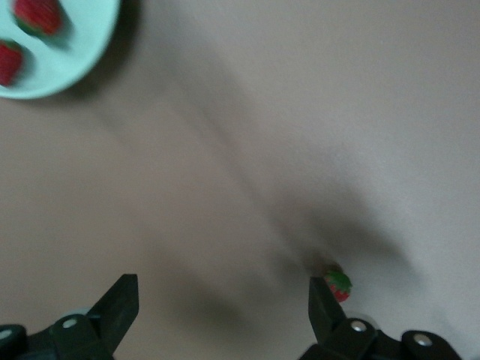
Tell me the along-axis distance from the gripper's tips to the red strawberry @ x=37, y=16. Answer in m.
0.069 m

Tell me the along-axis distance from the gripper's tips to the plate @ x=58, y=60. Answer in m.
0.095 m

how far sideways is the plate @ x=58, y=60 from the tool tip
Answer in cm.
14.6 cm left

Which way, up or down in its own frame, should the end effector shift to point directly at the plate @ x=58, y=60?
up

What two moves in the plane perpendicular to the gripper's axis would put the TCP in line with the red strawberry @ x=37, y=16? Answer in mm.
144 mm left; 182 mm up

